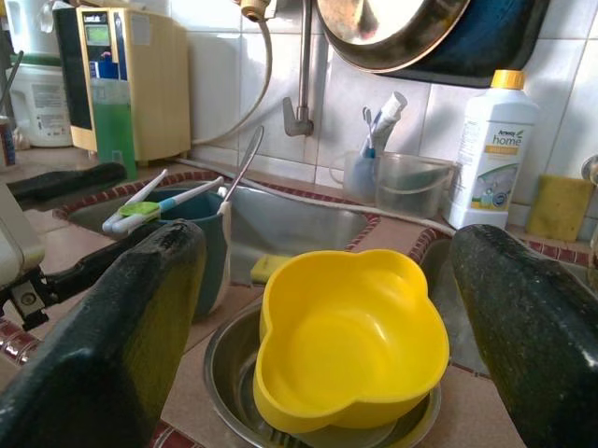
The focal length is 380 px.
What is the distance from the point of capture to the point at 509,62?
0.521 m

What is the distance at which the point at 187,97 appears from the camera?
0.811 meters

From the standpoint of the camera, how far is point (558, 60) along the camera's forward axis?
529mm

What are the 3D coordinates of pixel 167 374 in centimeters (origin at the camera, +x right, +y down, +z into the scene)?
(-2.7, 3.2, 7.5)

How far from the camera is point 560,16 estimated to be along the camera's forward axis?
51.9 centimetres

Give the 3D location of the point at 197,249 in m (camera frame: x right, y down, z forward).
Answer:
(-0.025, 0.008, 0.091)

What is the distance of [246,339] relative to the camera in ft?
0.884

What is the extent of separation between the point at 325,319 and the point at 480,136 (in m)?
0.386

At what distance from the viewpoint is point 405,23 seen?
0.522m

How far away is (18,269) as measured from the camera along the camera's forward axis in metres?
0.189

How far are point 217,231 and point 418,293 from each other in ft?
0.497

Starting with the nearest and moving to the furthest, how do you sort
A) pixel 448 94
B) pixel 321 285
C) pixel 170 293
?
pixel 170 293, pixel 321 285, pixel 448 94

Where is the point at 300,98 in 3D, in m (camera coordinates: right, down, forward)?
(0.000, -0.220, 0.691)

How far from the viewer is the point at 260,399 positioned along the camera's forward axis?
165mm

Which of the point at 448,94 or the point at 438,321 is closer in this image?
the point at 438,321

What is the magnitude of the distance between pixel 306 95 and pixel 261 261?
1.051 ft

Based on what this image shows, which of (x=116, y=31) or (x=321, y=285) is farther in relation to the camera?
(x=116, y=31)

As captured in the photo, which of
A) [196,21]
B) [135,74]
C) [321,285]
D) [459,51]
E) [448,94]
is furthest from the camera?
[196,21]

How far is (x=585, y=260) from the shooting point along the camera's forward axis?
0.509 metres

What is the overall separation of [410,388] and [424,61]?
51.0 centimetres

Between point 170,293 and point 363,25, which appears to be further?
point 363,25

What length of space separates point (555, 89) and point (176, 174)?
651mm

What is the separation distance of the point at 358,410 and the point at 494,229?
0.387 ft
